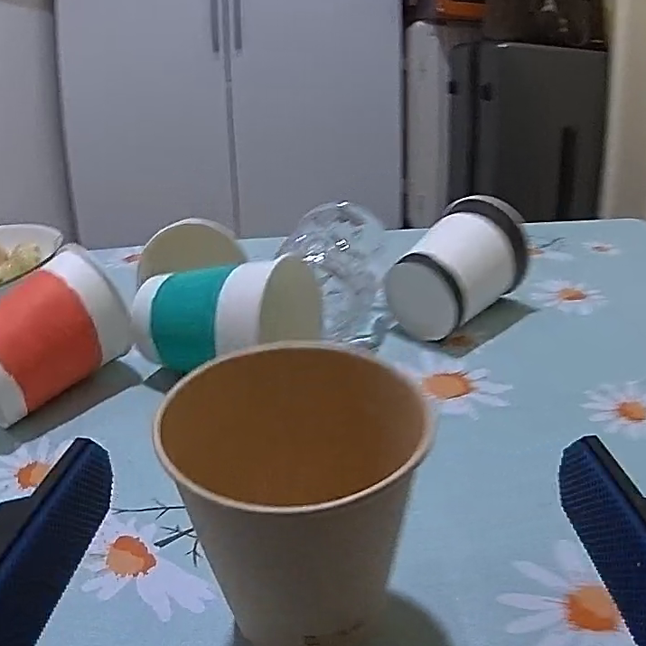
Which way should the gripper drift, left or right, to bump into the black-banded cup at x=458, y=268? right
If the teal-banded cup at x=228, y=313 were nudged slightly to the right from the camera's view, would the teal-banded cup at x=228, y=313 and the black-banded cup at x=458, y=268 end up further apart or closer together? closer together
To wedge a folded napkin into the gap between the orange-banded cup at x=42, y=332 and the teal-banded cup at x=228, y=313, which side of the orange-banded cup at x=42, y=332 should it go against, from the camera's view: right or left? right
